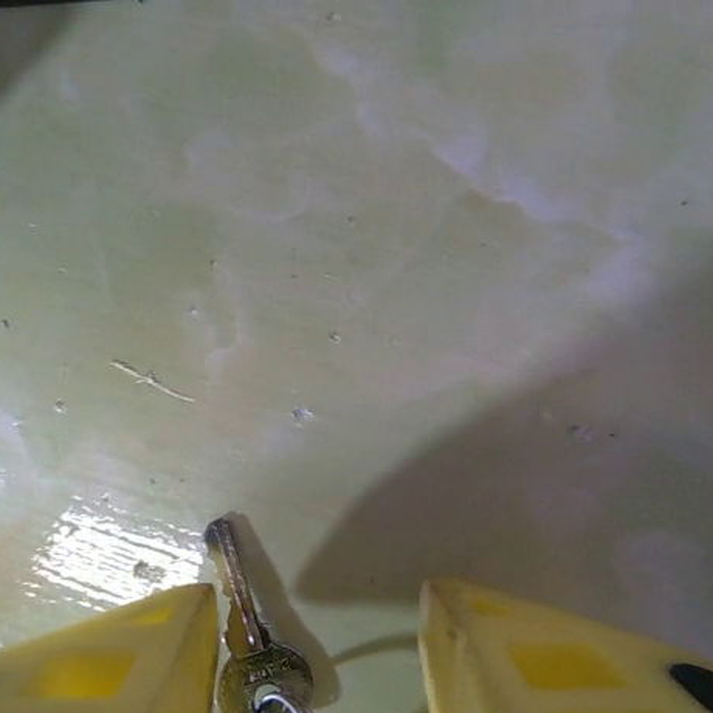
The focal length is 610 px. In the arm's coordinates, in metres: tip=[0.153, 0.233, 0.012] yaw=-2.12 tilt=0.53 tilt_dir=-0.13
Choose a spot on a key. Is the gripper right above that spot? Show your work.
Key: at (261, 667)
Where the gripper would land: (325, 600)
Error right in the image ≈ -0.010 m
Error up in the image ≈ -0.010 m
Image right, in the arm's axes = (cos(yaw), sin(yaw)) = (cos(-2.12), sin(-2.12)) = (-0.522, -0.853)
Image up, in the arm's axes = (-sin(yaw), cos(yaw)) = (0.853, -0.522)
Move = error right × image right + error up × image up = -0.010 × (-0.522, -0.853) + (-0.010) × (0.853, -0.522) = (-0.003, 0.014) m
New position = tip + move = (0.153, 0.233) + (-0.003, 0.014) = (0.150, 0.247) m
Length of the move = √((-0.003)² + 0.014²) = 0.014 m
Lined up (within 0.02 m)? 0.014 < 0.02, so yes
